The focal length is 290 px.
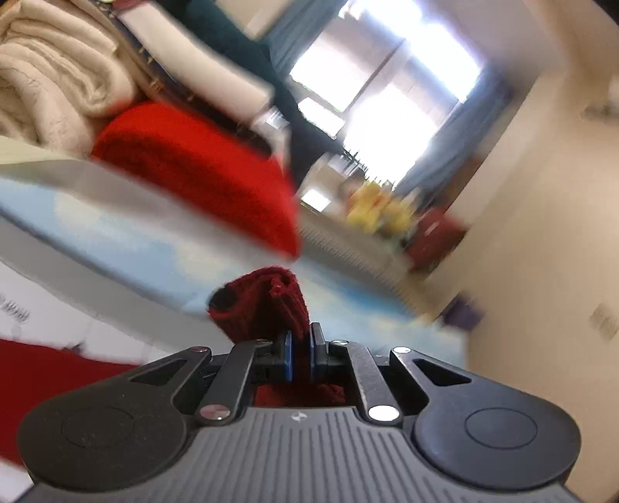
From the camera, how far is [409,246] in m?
1.53

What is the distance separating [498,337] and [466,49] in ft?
7.10

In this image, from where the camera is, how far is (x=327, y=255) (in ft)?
4.02

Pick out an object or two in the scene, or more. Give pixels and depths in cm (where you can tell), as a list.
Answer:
- dark red knitted garment (267, 302)
- rolled cream blanket (50, 81)
- bright red folded knit (201, 163): 53.0 cm

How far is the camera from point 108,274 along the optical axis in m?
0.42

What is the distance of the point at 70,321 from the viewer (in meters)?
0.31

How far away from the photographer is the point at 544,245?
117.2 cm

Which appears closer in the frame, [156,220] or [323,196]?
[156,220]

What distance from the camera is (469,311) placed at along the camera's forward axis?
1305mm

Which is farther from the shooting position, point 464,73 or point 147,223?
point 464,73

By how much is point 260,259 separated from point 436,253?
109.0 cm

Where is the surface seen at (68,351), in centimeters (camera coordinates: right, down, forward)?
(-30.6, 12.0, 27.0)

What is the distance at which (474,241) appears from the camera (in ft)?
4.64

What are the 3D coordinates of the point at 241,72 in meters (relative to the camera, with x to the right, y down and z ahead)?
(-0.164, -0.498, 0.641)

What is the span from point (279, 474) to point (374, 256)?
1.38 m

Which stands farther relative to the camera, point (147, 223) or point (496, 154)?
point (496, 154)

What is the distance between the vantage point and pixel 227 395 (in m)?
0.07
